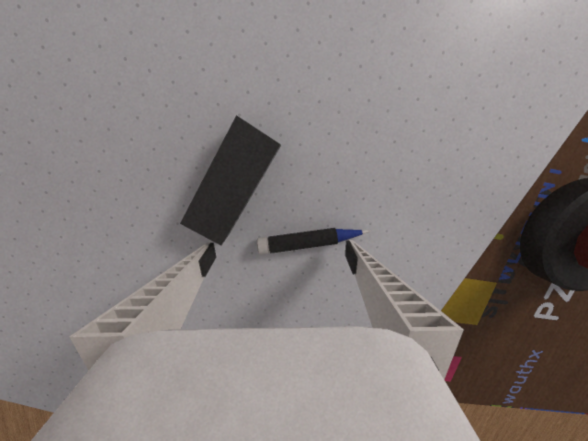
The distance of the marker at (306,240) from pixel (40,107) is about 19.6 centimetres.
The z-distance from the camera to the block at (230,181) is 14.2 centimetres.
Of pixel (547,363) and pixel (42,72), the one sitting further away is pixel (547,363).
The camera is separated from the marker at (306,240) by 16.6 centimetres.
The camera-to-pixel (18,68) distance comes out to 14.0 centimetres.
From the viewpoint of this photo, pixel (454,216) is 17.9 centimetres away.
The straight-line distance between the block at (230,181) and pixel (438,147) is 15.0 centimetres.
